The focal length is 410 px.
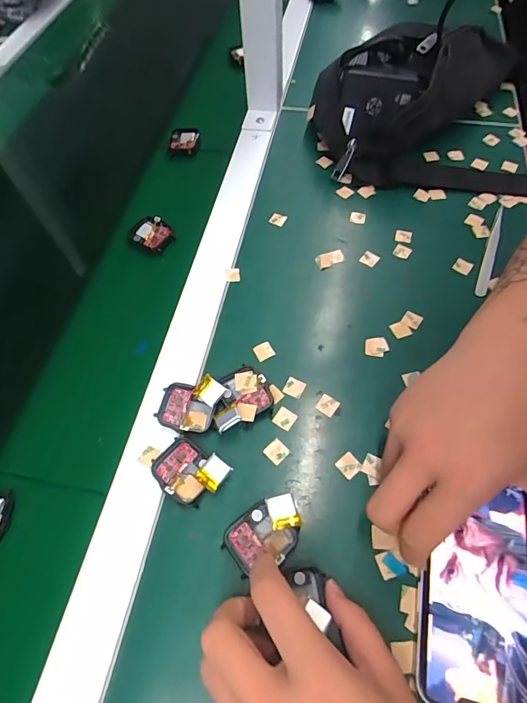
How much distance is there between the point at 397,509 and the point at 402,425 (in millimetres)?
51

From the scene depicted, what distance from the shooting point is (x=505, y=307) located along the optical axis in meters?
0.27

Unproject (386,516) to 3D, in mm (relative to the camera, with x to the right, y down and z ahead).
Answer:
(76, 102, 251)

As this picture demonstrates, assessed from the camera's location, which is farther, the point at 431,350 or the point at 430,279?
the point at 430,279

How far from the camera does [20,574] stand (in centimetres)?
95.2

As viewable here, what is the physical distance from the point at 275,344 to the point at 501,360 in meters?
0.18

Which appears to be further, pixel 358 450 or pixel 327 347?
pixel 327 347

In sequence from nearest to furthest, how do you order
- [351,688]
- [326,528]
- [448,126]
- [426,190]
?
[351,688], [326,528], [426,190], [448,126]

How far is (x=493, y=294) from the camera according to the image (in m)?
0.29

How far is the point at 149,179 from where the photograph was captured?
552 mm

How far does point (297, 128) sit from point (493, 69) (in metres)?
0.25

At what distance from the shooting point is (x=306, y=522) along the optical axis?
0.951 feet

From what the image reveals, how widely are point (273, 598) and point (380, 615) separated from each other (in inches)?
3.61

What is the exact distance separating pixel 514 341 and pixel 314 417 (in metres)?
0.15

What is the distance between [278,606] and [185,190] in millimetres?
512

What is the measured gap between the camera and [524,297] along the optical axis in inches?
10.50

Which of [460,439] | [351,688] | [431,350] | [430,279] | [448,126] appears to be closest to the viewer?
[351,688]

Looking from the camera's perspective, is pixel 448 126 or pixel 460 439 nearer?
pixel 460 439

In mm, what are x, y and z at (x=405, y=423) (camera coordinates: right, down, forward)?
(89, 45, 255)

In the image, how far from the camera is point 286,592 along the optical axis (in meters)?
0.22

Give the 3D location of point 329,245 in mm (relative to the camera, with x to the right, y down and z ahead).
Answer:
(67, -109, 418)

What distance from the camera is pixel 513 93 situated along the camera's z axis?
55.3cm

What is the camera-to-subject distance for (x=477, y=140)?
19.65 inches
